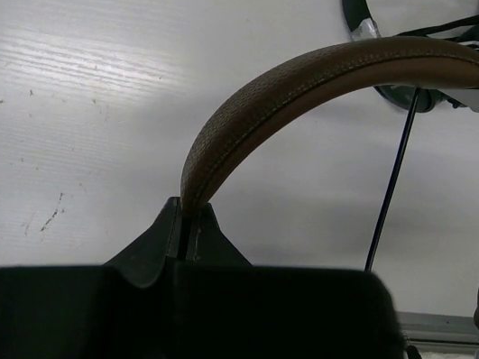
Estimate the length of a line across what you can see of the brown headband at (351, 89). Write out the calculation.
Physical span ≈ 9.5 cm
Opposite edges: (184, 165), (456, 43)
Apparent span = √((456 − 184)² + (165 − 43)²) = 298 px
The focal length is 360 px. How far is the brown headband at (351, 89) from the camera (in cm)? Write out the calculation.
Depth = focal length × physical span ÷ apparent span = 360 × 9.5 ÷ 298 = 11.5 cm
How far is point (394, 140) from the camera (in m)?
0.342
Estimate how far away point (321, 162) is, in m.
0.337
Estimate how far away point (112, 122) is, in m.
0.304
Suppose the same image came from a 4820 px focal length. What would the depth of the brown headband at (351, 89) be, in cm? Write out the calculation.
Depth = focal length × physical span ÷ apparent span = 4820 × 9.5 ÷ 298 = 153.7 cm
